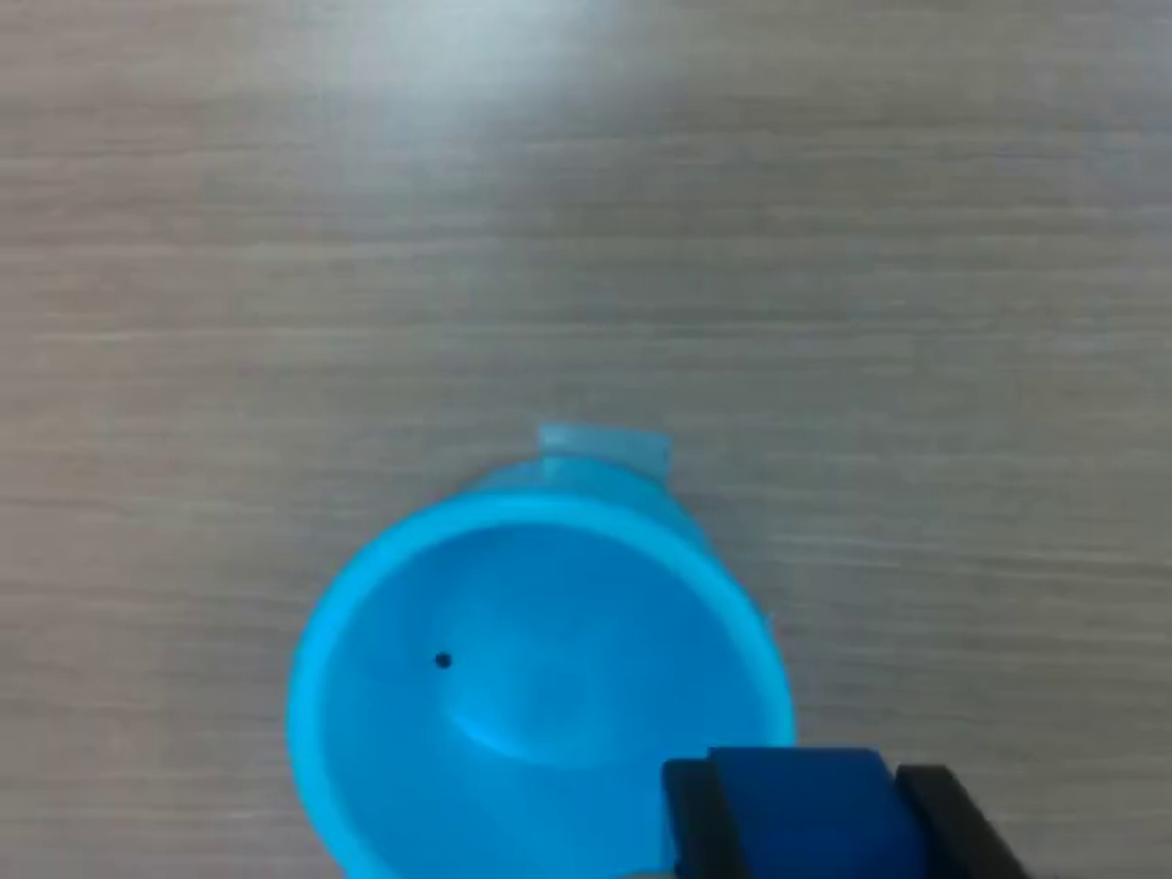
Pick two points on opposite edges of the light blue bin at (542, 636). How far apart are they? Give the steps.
Real size ≈ 9.8 cm
Edges: (307, 810), (730, 579)
Size in the image = √((730 - 307)² + (810 - 579)²) = 482 px
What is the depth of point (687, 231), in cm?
27.2
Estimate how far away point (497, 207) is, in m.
0.274
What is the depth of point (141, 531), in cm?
29.6
